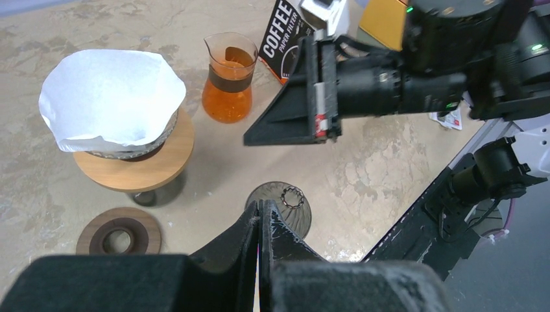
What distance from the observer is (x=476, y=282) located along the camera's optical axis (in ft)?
1.53

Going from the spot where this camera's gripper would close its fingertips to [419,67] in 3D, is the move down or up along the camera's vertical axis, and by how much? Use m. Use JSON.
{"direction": "up", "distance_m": 0.095}

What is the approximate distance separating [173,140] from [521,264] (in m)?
0.63

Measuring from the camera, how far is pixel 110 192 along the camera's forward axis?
39.9 centimetres

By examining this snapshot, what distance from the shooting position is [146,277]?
3.3 centimetres

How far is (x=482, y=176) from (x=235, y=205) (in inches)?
16.18

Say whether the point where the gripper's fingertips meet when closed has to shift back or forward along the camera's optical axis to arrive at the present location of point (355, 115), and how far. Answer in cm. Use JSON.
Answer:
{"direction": "forward", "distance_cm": 11.7}

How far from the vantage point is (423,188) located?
1.757 feet

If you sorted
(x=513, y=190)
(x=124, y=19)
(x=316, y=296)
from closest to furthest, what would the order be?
(x=316, y=296) < (x=513, y=190) < (x=124, y=19)

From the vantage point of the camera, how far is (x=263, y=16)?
641 mm

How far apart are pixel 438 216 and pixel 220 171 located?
39.7 centimetres

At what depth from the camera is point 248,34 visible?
0.60m

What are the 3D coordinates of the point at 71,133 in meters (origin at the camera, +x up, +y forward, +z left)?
(0.020, 0.221, 0.167)

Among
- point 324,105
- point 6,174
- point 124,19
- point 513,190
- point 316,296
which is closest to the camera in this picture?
point 316,296

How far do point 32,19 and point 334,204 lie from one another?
0.63 metres

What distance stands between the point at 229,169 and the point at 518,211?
580mm

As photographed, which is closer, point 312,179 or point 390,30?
point 312,179

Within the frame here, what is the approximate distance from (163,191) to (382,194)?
1.229ft

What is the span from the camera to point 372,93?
0.801 feet

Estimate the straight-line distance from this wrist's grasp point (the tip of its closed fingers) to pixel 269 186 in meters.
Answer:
0.31

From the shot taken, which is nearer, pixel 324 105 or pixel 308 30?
pixel 324 105

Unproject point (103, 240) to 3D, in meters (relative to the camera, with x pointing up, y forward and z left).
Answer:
(-0.105, 0.353, 0.225)

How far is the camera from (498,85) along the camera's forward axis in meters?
0.21

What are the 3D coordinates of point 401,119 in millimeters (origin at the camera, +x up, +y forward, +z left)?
(85, 603, -265)

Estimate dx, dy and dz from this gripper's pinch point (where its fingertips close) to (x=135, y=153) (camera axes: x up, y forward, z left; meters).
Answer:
(0.029, 0.097, 0.119)

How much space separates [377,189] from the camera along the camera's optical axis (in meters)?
0.51

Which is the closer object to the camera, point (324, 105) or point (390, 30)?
point (324, 105)
